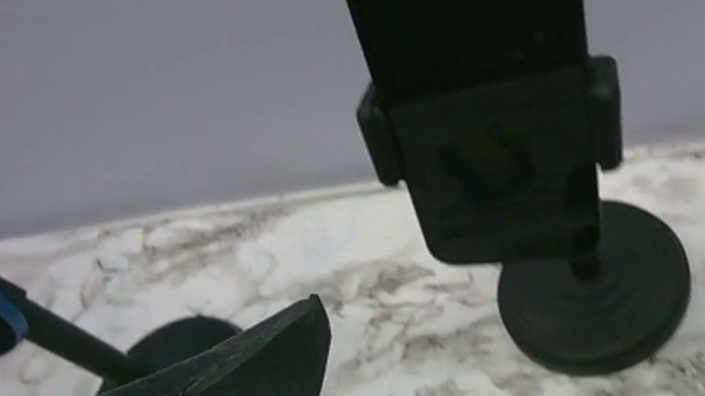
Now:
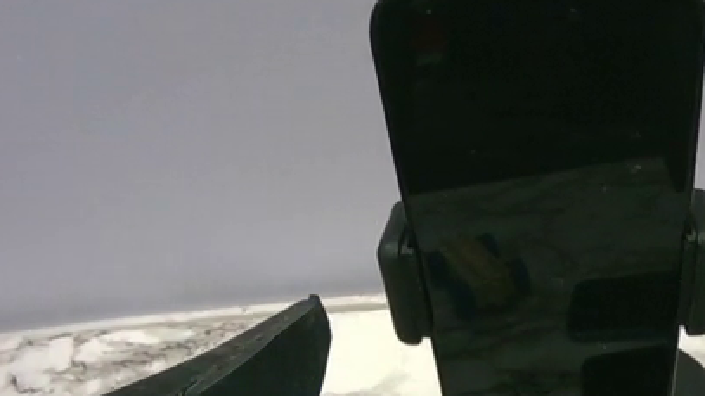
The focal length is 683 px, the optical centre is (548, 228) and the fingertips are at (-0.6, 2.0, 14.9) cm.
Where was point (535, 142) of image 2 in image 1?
[461, 25]
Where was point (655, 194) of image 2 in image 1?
[557, 61]
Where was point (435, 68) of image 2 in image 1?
out of view
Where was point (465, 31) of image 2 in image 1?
out of view
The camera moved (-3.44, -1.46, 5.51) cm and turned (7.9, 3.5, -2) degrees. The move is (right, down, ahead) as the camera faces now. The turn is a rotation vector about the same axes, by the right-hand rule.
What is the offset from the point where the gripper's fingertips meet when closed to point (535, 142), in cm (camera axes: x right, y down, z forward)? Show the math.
In image 1: (461, 25)
Lens distortion: small
With the camera's turn undone = (461, 25) rotated by (-7.9, -3.5, 2) degrees = (427, 119)
Shift in x = 427 - 535 = -108 px
Pixels from centre = 427 - 548 = -121 px
Depth = (focal length * move right - pixels from centre * move ahead) / shift = (683 * (-3.44) - (-121) * 5.51) / (-108) = (-2349.52 - (-666.71)) / (-108) = -1682.81 / (-108) = 15.6 cm
Right of the camera = (x - centre x) * depth / focal length = (535 - 548) * 15.6 / 683 = -0.3 cm
Down from the camera = (y - centre y) * depth / focal length = (142 - 228) * 15.6 / 683 = -2.0 cm
From the fingertips = (right, down, depth) - fingertips = (-0.3, -2.0, 15.6) - (-0.6, 2.0, 14.9) = (0.3, -4.0, 0.7) cm
If I closed now, would that point be between the fingertips? no
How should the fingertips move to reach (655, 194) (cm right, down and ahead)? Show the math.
In image 1: (557, 61)
Lens distortion: small
With the camera's turn undone = (557, 61) rotated by (-7.9, -3.5, 2) degrees = (520, 158)
Shift in x = 520 - 655 = -135 px
Pixels from centre = 520 - 548 = -28 px
Depth = (focal length * move right - pixels from centre * move ahead) / shift = (683 * (-3.44) - (-28) * 5.51) / (-135) = (-2349.52 - (-154.28)) / (-135) = -2195.24 / (-135) = 16.3 cm
Right of the camera = (x - centre x) * depth / focal length = (655 - 548) * 16.3 / 683 = 2.6 cm
Down from the camera = (y - centre y) * depth / focal length = (194 - 228) * 16.3 / 683 = -0.8 cm
From the fingertips = (right, down, depth) - fingertips = (2.6, -0.8, 16.3) - (-0.6, 2.0, 14.9) = (3.2, -2.8, 1.4) cm
If I closed now, would that point be between the fingertips? no
